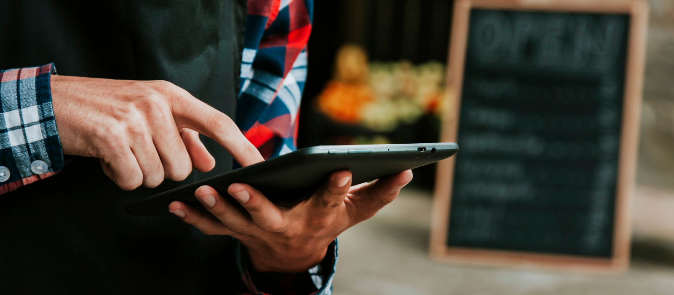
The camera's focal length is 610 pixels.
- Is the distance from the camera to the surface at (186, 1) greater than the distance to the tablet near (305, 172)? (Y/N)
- Y
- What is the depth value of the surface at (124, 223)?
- 55.8 cm
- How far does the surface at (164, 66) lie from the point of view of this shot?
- 54.6 cm
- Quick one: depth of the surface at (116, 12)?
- 53.0 cm
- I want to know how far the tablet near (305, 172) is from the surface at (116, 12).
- 24.3 cm
